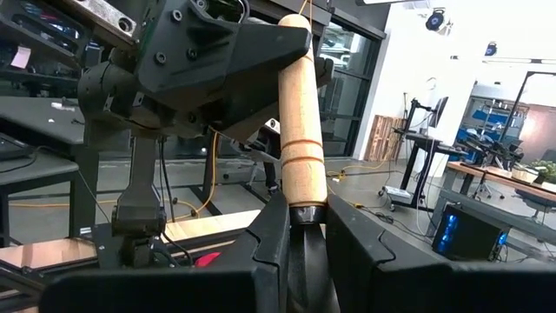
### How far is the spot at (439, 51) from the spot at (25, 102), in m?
5.286

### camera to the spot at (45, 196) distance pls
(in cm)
228.2

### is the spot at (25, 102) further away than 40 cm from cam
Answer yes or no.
yes

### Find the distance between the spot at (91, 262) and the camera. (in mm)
531

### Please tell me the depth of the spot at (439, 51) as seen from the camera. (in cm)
465.0

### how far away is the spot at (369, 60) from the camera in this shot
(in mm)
5371

